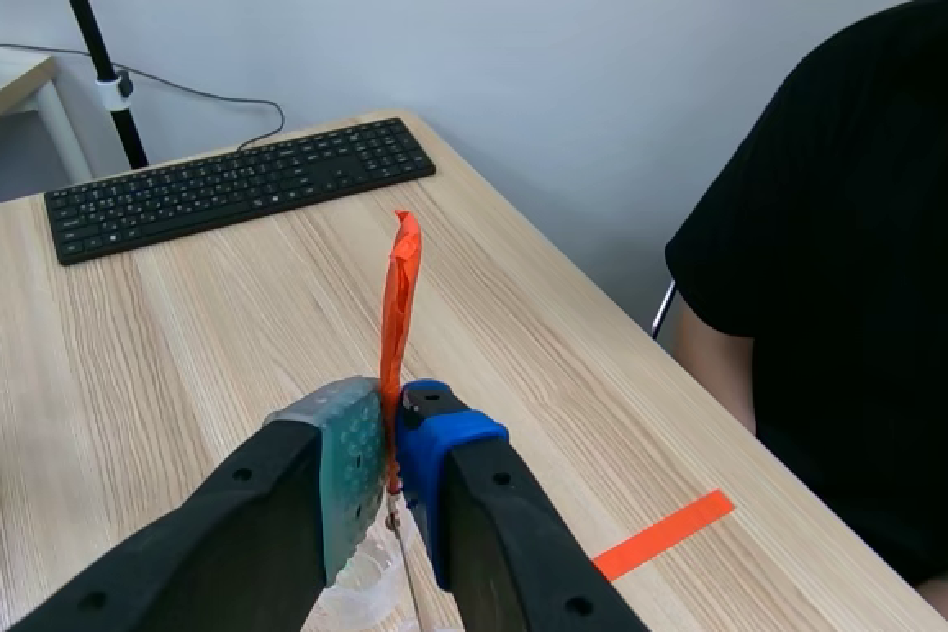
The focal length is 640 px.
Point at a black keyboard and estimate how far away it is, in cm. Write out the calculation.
Location: (139, 208)
Opposite edges: (51, 230), (417, 142)
Apparent size = √((417 − 51)² + (230 − 142)²) = 376 px
Real size ≈ 42.0 cm
Depth = focal length × real size / apparent size = 640 × 42.0 / 376 = 71.5 cm
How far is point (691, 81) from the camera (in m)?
0.76
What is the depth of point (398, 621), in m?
0.43
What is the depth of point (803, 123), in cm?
49.5
